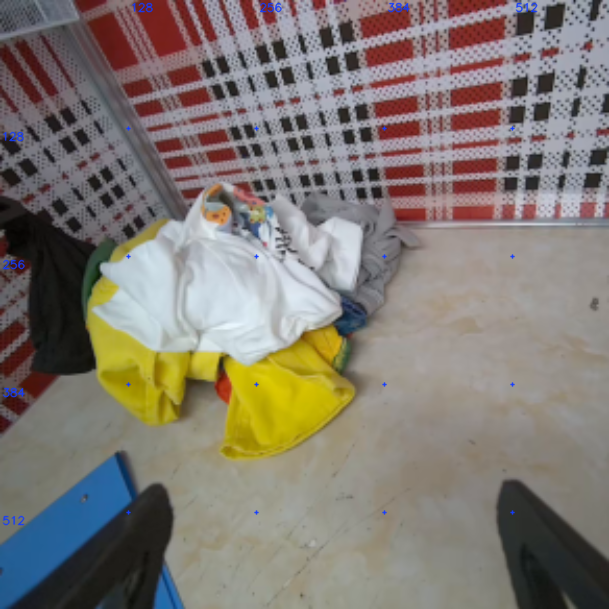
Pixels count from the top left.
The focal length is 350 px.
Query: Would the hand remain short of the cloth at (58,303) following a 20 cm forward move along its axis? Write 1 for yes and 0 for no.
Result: 1
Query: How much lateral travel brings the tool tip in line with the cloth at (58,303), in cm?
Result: 29.7 cm to the left
